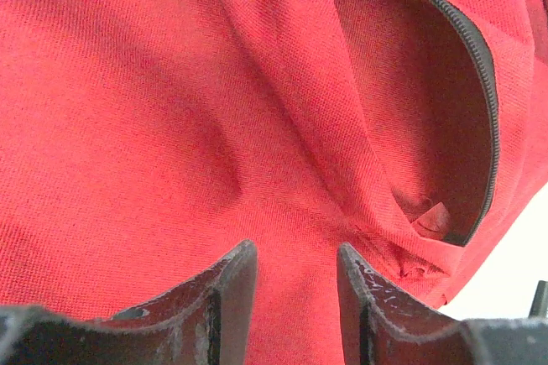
> By how much, and which way, is the zip seen at (468,33) off to the side of the gripper? Answer in a sentence.
The lateral shift required before the jaws line up with the zip seen at (468,33) is 6.2 cm to the right.
> Along the approach vector, what's the offset from the TCP to the zip seen at (468,33)? Answer in a sentence.
Measured along the approach axis, the fingertips are short of the zip seen at (468,33) by 4.7 cm.
